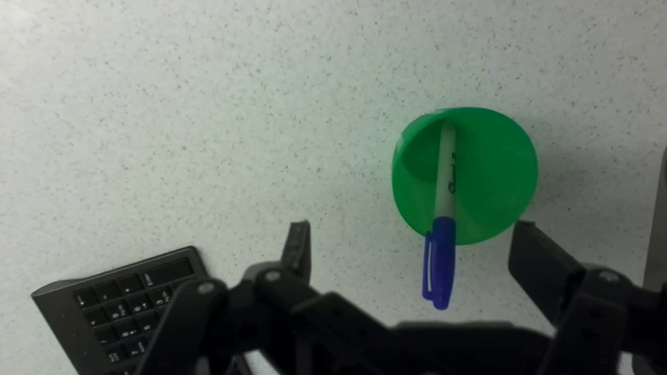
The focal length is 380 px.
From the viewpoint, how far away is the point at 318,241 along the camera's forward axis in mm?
310

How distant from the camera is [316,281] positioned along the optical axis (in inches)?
12.69

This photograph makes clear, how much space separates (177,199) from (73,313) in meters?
0.131

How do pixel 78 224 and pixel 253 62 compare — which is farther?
pixel 78 224

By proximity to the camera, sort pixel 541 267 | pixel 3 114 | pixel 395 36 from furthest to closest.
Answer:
1. pixel 3 114
2. pixel 395 36
3. pixel 541 267

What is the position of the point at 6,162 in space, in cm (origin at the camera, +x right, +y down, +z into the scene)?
(-25.2, -2.0, 29.3)

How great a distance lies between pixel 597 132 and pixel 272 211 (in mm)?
248

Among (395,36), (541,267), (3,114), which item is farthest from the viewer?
(3,114)

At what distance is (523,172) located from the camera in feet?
0.688

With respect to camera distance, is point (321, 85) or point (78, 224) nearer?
point (321, 85)

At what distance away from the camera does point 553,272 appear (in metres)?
0.129

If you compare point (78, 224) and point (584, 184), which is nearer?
point (584, 184)

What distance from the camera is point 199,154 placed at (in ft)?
0.948

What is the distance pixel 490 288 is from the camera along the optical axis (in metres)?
0.321

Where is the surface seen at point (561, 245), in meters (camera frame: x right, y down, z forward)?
(0.181, 0.045, 0.306)

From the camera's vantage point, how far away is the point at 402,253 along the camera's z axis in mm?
312

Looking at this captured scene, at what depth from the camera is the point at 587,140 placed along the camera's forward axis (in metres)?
0.279

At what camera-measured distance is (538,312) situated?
0.327 metres

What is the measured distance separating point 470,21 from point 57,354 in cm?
44.6

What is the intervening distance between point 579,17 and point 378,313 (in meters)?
0.266

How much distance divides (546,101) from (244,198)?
0.765 feet

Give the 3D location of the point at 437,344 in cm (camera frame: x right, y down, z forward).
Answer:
(2.4, 3.6, 8.9)

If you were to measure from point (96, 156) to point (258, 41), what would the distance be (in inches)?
6.00
